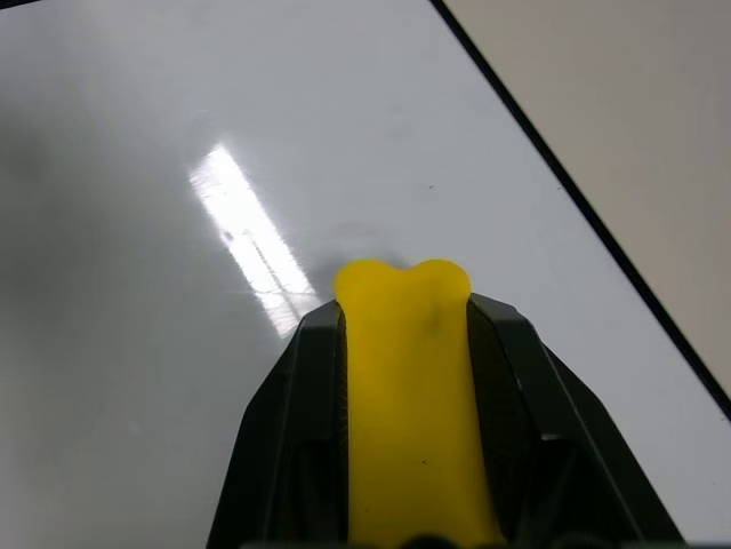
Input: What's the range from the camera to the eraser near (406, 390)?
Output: 9 centimetres
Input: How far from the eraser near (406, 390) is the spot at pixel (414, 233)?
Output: 5 centimetres
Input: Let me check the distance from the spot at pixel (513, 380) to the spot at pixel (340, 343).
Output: 3 centimetres
